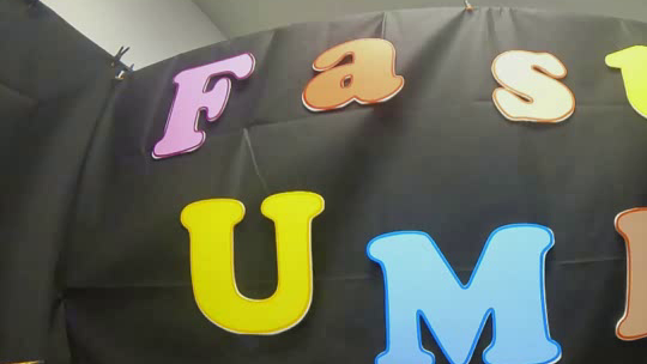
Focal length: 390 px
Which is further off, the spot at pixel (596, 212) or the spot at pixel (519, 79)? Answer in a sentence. The spot at pixel (519, 79) is the farther one.
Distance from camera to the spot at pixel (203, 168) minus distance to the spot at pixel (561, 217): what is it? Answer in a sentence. The spot at pixel (203, 168) is 29 centimetres farther back.
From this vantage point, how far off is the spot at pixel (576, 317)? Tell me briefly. Roughly 57 centimetres from the viewpoint.
